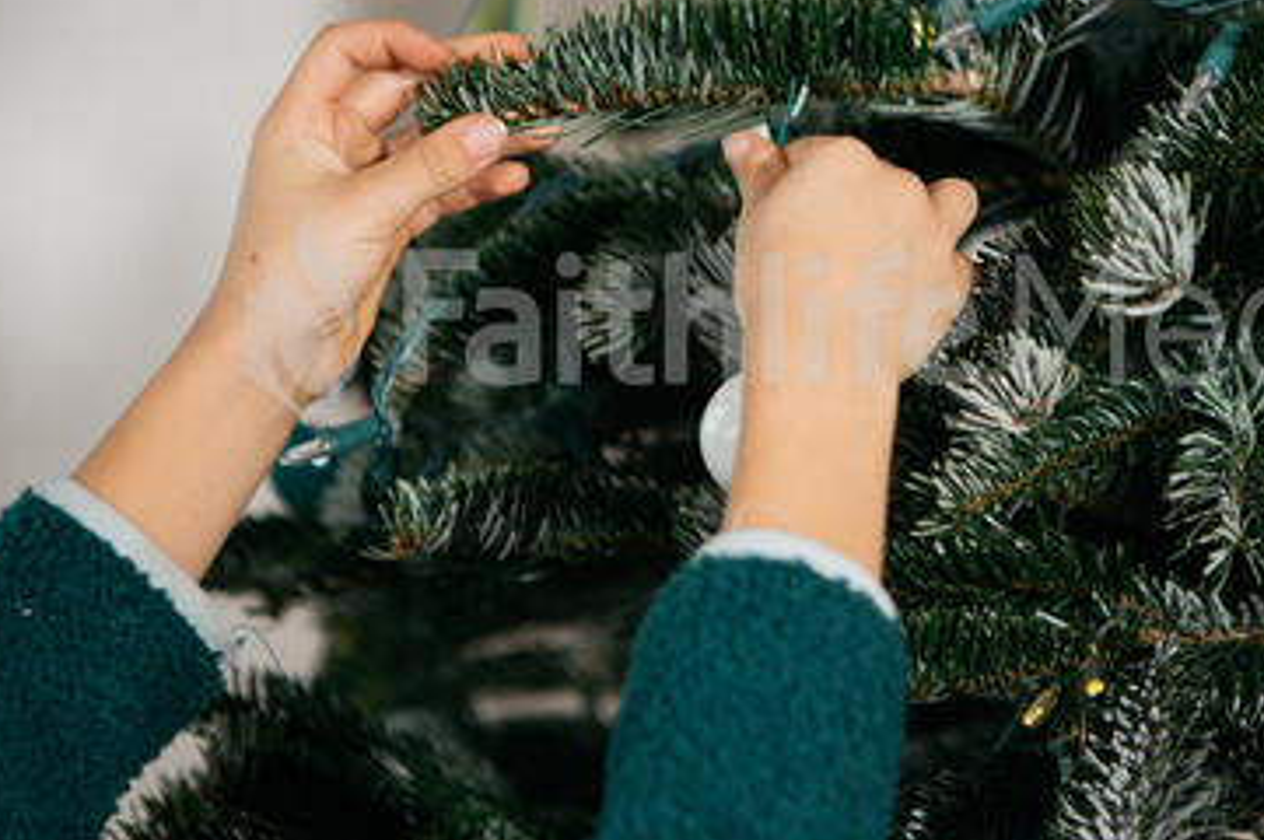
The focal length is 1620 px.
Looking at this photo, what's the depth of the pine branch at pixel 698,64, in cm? 59.1 centimetres
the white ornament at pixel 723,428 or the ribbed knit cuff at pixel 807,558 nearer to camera the ribbed knit cuff
